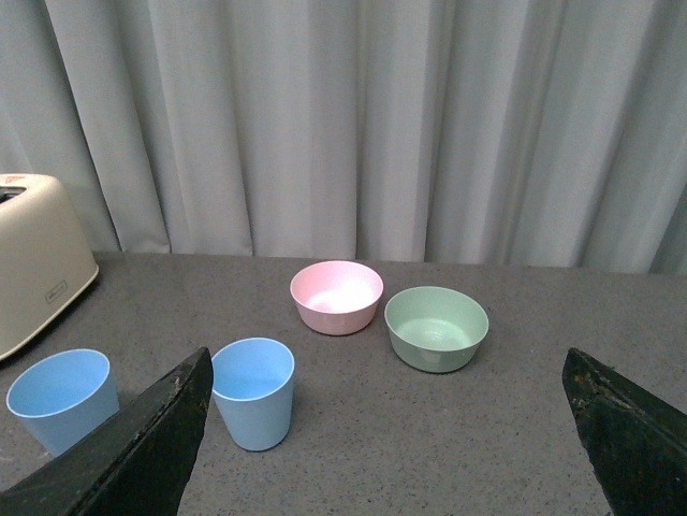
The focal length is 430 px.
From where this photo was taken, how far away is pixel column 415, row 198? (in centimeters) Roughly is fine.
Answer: around 64 cm
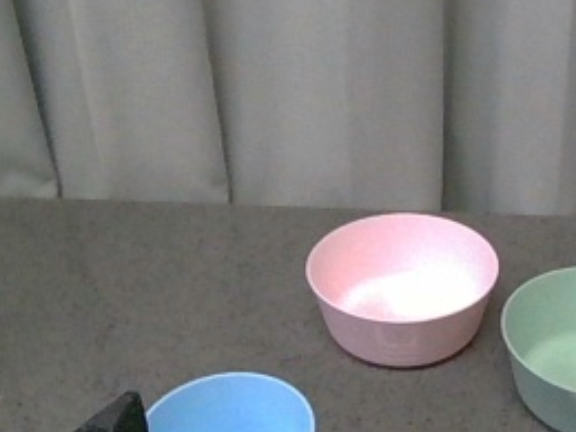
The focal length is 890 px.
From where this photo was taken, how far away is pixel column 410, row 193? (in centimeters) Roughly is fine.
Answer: around 69 cm
